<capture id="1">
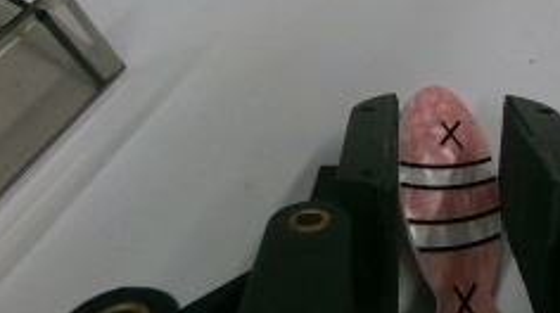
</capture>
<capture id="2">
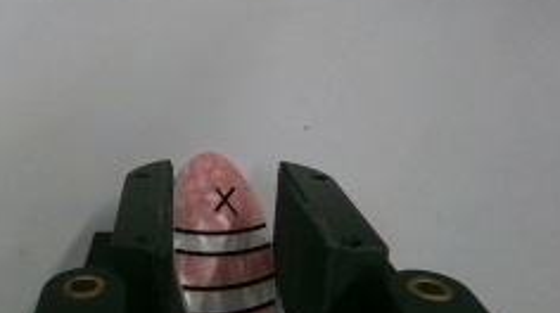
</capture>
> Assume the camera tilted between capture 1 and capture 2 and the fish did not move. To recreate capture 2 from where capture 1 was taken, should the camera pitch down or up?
up
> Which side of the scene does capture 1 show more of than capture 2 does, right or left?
left
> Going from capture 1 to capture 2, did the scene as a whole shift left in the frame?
yes
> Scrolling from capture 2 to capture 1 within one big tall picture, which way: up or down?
down
